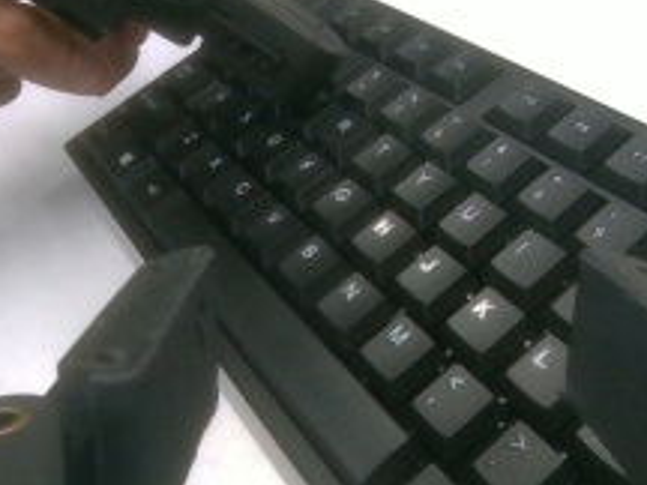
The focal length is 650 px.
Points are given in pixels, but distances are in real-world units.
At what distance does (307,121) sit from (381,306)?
7.9cm

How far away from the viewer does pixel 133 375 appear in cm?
6.9

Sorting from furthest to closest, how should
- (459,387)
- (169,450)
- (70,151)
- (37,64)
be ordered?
(70,151) → (37,64) → (459,387) → (169,450)

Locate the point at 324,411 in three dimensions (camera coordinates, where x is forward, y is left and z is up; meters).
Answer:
(0.151, 0.000, -0.039)

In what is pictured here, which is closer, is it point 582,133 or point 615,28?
point 582,133

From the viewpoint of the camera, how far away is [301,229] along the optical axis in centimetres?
18.7

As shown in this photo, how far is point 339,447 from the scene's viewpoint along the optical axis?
5.66 inches

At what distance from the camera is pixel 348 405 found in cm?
15.0

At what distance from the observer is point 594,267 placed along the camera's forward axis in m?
0.091

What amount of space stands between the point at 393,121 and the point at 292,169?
35 millimetres

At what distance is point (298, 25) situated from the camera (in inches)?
8.03

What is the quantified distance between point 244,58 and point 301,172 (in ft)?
0.134

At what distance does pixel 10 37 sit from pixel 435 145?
0.415 ft

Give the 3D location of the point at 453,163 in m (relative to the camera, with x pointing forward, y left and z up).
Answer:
(0.186, -0.037, 0.023)

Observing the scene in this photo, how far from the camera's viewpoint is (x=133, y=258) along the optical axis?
22.8cm

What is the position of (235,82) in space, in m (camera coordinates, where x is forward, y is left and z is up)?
(0.243, 0.033, 0.060)

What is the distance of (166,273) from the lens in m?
0.093

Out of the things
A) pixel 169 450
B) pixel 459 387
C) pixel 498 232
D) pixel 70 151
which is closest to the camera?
pixel 169 450

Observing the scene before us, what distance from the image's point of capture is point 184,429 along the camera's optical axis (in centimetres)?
8.5

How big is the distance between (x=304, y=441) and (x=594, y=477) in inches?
2.48

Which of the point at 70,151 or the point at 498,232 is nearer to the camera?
the point at 498,232

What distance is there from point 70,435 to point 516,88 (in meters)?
0.168

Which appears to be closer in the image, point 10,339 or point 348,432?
point 348,432
